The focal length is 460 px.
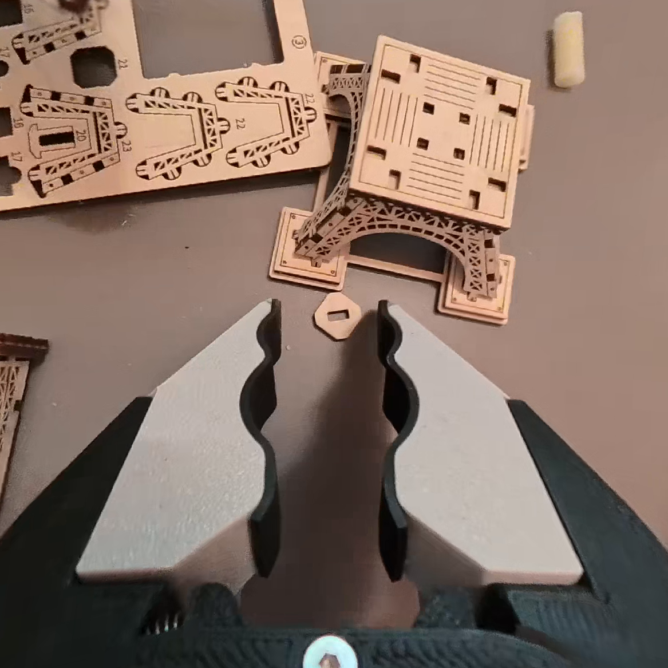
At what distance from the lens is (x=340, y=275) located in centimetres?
15.4

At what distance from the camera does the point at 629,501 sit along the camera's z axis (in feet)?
0.527

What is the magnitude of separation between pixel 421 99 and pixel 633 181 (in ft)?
0.335

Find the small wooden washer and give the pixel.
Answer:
(339, 317)

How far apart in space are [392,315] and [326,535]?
76 mm

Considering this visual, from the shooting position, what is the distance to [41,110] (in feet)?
0.496

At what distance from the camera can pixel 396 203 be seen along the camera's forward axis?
129 mm

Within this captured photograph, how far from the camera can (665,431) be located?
0.166m

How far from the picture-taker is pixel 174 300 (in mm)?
153

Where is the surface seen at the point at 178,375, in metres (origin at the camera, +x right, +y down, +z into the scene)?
(-0.033, 0.009, 0.098)

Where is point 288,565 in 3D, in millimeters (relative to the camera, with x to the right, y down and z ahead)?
(-15, 74, 144)

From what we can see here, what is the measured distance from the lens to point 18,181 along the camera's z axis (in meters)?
0.147

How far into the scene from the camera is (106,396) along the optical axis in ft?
0.478

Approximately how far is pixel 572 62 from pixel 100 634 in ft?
0.707
